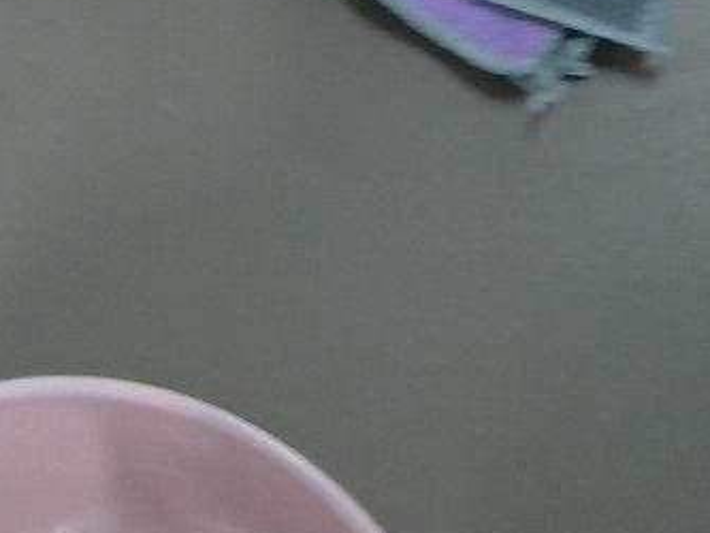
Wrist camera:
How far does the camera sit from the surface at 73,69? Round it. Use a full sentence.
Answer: From the lens, the surface at 73,69 is about 33cm away.
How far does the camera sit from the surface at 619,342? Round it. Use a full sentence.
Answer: From the lens, the surface at 619,342 is about 27cm away.
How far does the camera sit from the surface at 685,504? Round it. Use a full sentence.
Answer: From the lens, the surface at 685,504 is about 26cm away.
